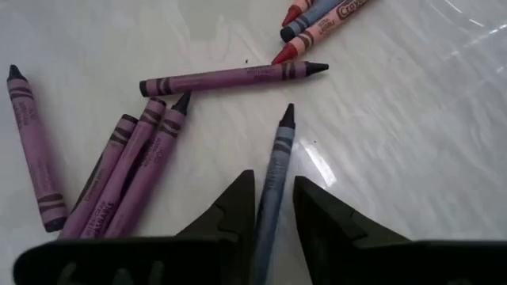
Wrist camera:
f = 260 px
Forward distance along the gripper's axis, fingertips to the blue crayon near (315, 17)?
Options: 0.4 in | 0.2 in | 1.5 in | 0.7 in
1.5 in
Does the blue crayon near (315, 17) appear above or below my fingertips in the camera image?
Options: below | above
above
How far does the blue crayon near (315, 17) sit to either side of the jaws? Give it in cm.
1.8 cm right
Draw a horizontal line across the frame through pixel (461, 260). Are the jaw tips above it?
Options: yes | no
yes
